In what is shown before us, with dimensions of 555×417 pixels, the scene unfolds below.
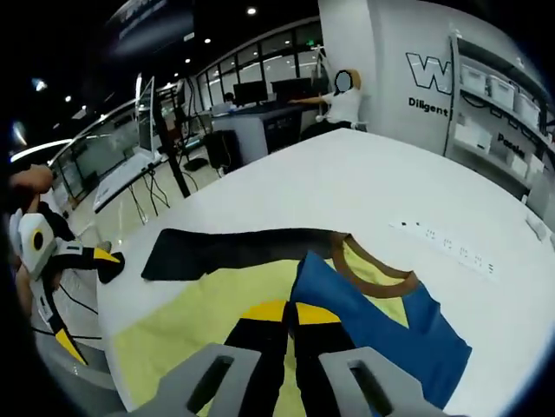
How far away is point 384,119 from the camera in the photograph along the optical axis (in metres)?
1.922

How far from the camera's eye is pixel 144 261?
0.286 metres

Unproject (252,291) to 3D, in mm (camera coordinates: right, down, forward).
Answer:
(-46, 100, 230)

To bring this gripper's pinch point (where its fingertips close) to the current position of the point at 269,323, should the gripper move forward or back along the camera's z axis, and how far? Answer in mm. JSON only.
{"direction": "back", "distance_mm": 51}

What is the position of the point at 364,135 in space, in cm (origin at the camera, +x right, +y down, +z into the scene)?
(37.4, -39.3, 76.1)

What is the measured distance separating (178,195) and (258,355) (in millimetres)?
2643

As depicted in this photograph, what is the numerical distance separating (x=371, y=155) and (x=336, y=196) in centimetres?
29.8

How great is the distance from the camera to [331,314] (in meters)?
0.088

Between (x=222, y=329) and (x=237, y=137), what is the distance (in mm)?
2401

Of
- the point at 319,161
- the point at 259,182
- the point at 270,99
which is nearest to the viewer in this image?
the point at 259,182

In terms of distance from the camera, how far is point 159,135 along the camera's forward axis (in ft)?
1.597

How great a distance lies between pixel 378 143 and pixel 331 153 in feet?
0.836

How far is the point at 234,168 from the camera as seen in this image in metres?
2.425

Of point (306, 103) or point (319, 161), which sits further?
point (306, 103)

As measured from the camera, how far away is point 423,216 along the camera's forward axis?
0.305 m

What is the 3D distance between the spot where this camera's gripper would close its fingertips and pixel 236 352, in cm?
8.2

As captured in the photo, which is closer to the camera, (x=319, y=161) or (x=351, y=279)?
(x=351, y=279)

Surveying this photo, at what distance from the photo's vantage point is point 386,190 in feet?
1.267

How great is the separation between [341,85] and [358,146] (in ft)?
5.154

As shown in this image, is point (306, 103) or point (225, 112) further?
point (225, 112)

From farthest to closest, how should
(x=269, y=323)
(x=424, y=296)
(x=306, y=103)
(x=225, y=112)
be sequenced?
1. (x=225, y=112)
2. (x=306, y=103)
3. (x=424, y=296)
4. (x=269, y=323)

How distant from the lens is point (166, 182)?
2.610 meters

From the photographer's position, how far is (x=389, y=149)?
599mm

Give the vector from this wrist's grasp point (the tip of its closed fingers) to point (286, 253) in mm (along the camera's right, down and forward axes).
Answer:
(-12, 0, 147)

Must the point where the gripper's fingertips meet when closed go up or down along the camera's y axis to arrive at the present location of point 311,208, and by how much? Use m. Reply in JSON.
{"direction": "up", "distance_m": 0.073}

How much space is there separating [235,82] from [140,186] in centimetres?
353.1

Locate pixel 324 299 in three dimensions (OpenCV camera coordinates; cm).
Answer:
(2.8, 6.0, 12.2)
